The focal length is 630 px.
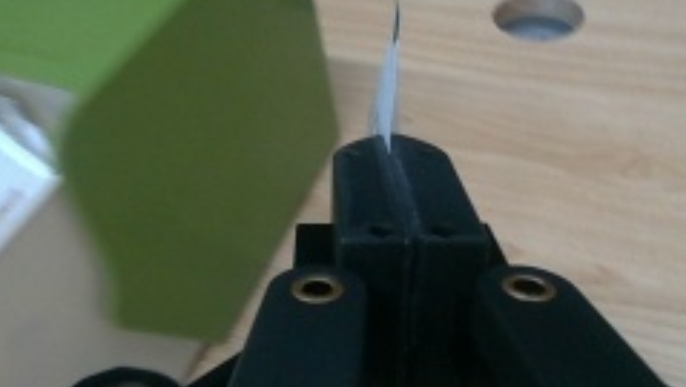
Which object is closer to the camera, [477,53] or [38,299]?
[38,299]

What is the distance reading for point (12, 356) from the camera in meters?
0.151

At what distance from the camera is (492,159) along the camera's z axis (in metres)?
0.289

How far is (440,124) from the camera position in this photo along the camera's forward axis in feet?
1.013

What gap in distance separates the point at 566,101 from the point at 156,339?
0.219 metres

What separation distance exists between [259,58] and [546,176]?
139 mm

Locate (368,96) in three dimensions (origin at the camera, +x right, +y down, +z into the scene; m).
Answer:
(0.014, -0.052, 0.330)

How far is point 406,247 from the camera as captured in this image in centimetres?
8.0

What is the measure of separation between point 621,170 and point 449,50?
0.118 meters

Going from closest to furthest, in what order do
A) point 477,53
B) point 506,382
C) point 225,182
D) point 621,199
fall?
point 506,382 → point 225,182 → point 621,199 → point 477,53

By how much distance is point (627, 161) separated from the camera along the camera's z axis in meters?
0.277

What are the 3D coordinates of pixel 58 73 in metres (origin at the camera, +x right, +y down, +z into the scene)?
(-0.073, -0.031, 0.156)

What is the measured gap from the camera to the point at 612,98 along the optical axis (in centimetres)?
30.4

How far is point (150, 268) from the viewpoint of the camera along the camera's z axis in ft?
0.616

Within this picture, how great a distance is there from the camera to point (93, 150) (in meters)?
0.154

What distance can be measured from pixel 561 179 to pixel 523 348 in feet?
0.743

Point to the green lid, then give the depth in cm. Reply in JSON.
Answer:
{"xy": [147, 64], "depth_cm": 16.6}

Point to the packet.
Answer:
(386, 87)

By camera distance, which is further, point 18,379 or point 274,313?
point 18,379
